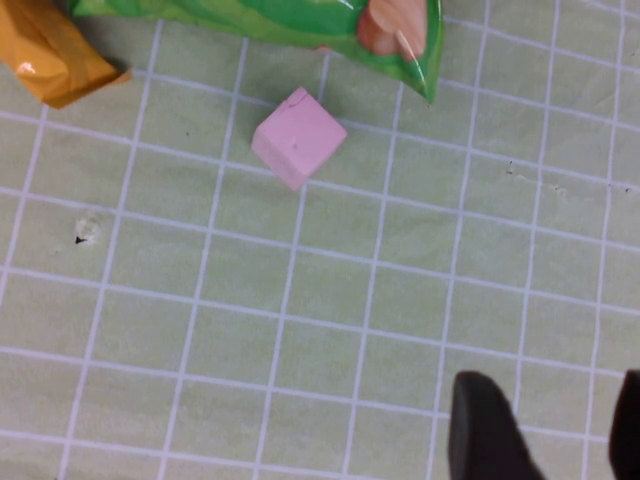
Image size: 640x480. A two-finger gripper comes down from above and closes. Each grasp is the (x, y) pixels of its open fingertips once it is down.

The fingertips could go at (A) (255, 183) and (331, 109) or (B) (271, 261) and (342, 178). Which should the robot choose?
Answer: A

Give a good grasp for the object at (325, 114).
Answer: [[259, 109], [331, 184]]

